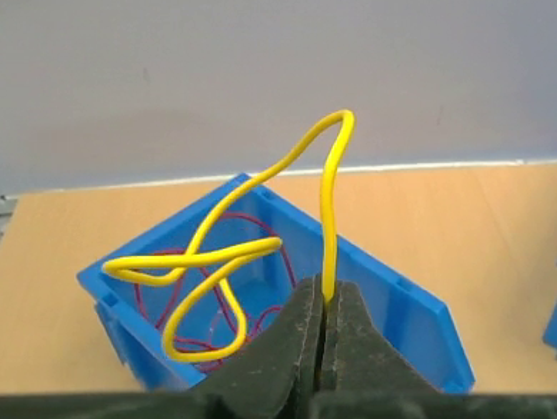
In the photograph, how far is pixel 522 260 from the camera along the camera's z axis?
523 millimetres

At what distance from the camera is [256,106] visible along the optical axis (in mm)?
591

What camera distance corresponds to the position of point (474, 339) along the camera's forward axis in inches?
18.14

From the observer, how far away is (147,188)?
2.099 feet

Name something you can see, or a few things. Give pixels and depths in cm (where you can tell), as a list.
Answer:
- small blue bin (413, 315): 37.3 cm
- yellow wire (324, 206)

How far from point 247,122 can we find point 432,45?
205 mm

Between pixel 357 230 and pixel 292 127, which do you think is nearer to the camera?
pixel 357 230

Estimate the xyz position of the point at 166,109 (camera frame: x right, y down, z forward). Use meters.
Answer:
(-0.112, -0.101, 0.590)

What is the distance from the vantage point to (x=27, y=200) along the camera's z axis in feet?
2.086

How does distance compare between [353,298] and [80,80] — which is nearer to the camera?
[353,298]

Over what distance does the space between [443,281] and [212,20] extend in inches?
12.67

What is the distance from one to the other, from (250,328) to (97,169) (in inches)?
10.74

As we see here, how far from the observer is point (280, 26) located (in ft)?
1.741

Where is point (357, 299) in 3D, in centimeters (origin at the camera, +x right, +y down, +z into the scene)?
(1.8, 2.0, 12.5)

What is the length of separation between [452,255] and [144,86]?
1.128 feet

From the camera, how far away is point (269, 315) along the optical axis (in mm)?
489

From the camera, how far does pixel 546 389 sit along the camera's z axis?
1.380 ft
